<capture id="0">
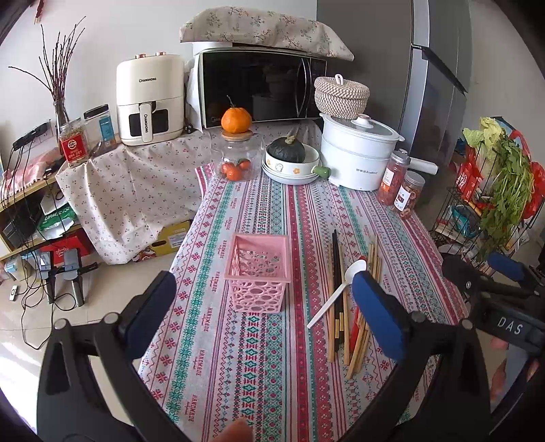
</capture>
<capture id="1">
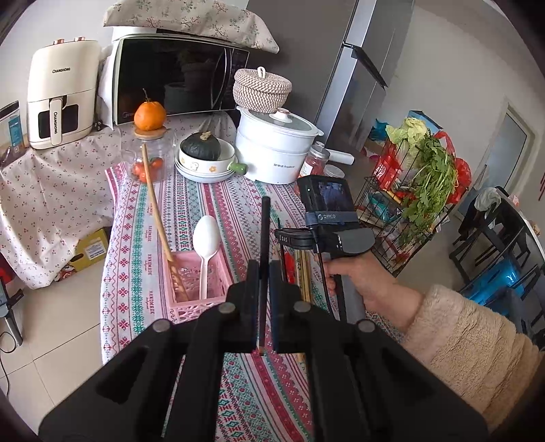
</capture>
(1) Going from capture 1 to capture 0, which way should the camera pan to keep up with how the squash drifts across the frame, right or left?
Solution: right
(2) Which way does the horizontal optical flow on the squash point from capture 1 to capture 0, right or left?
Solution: right
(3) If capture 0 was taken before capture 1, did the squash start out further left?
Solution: no
